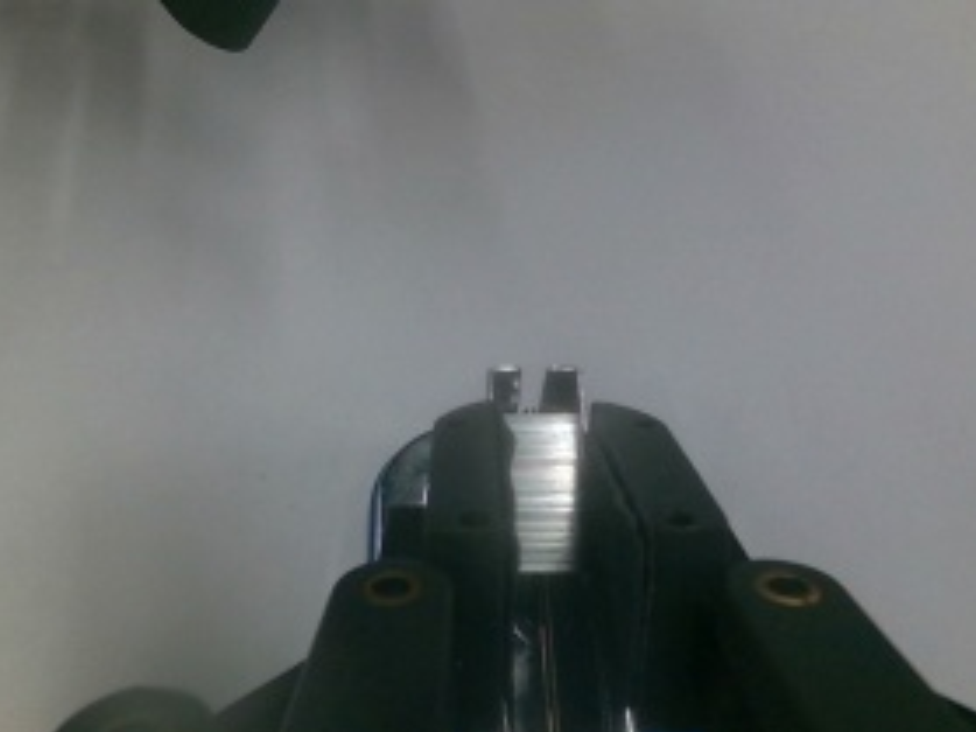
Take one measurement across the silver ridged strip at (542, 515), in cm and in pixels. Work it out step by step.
Real span ≈ 1.9 cm
Edges: (542, 415), (542, 572)
Span in pixels = 572 - 415 = 157 px
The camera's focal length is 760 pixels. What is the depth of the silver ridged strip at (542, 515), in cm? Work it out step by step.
Depth = focal length · real span / span in pixels = 760 · 1.9 / 157 = 9.2 cm
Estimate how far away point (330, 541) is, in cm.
14.8
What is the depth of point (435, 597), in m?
0.068
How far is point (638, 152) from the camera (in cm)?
20.3
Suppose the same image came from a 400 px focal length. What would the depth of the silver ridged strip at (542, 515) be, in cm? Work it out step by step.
Depth = focal length · real span / span in pixels = 400 · 1.9 / 157 = 4.8 cm
